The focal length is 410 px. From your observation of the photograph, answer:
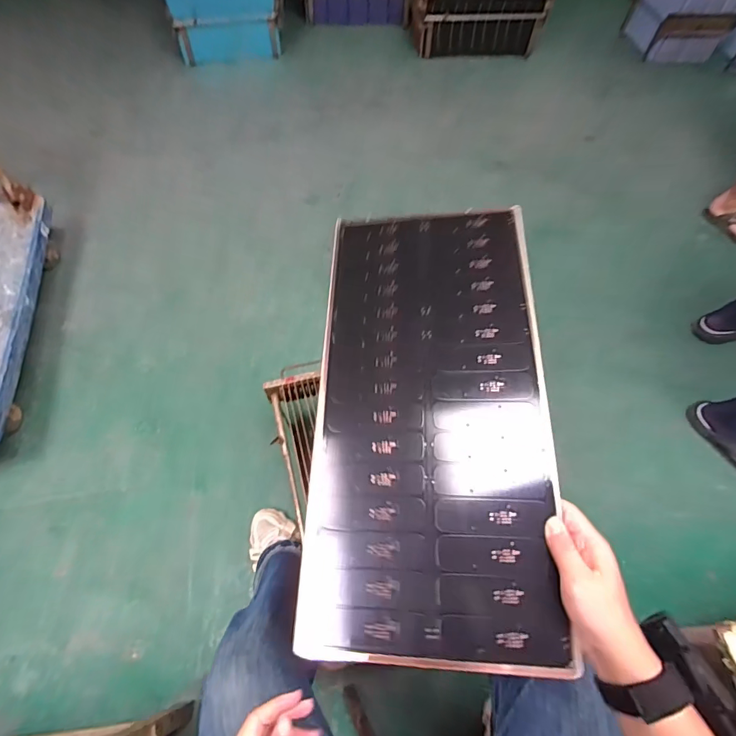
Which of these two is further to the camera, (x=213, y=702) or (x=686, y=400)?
(x=686, y=400)

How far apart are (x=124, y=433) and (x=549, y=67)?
250.2 centimetres

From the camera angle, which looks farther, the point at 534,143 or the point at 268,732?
the point at 534,143

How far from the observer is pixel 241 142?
1.861 meters

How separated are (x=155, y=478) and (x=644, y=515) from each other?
126.9 cm

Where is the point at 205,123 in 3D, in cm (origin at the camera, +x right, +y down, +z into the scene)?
(-75.4, -113.5, 190.3)

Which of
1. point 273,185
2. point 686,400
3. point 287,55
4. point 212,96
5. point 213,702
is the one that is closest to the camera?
point 213,702

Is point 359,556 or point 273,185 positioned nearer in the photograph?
point 359,556

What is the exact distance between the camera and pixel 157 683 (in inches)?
31.96

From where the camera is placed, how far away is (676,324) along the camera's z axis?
1263 mm

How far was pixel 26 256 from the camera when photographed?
119.0cm

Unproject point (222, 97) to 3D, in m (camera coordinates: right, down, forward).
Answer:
(-0.709, -1.318, 2.003)

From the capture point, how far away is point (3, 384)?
0.995m

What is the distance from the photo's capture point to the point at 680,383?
118.4cm

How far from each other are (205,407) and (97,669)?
592 mm

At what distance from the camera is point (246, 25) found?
6.723ft

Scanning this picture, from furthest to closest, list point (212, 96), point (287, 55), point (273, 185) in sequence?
point (287, 55) > point (212, 96) > point (273, 185)

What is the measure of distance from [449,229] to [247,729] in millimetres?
587

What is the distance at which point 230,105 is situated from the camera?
1984 mm

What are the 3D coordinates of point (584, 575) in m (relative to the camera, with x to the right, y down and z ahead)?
(0.183, 0.176, 0.347)

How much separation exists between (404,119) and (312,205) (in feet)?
2.368

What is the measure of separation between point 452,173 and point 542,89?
2.364 ft

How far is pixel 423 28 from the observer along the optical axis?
2102mm
